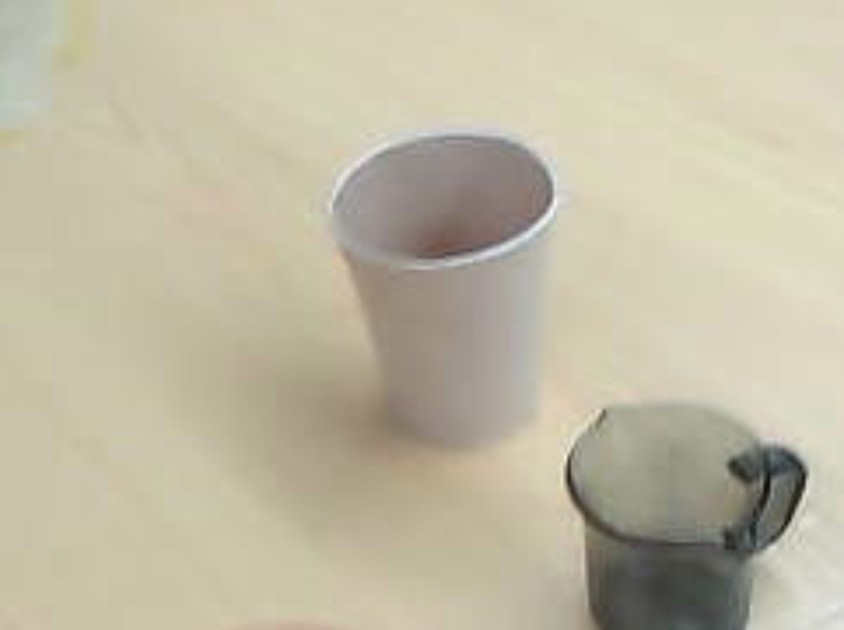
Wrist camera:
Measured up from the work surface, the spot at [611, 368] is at 0.0 inches.
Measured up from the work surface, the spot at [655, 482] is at 1.6 inches.
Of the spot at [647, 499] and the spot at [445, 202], the spot at [647, 499] is lower.
